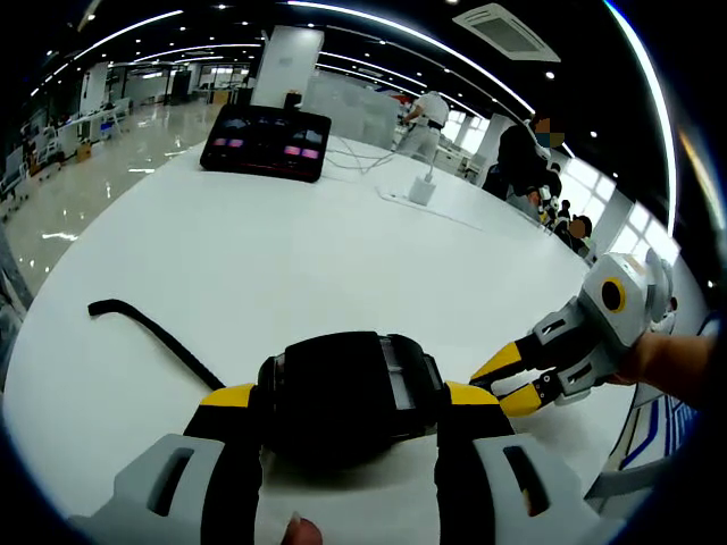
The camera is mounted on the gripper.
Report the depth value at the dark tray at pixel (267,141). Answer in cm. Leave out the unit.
37.2
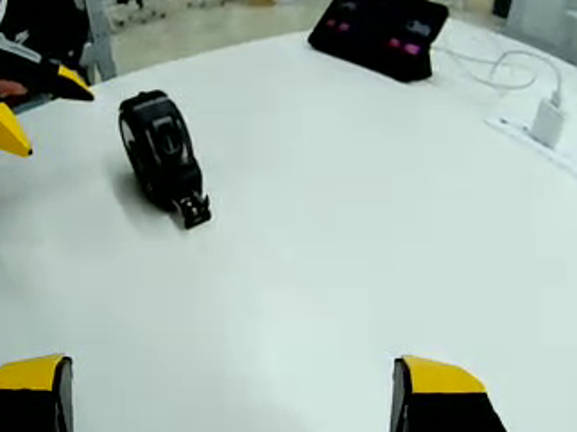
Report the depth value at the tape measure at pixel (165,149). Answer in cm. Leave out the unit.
28.9
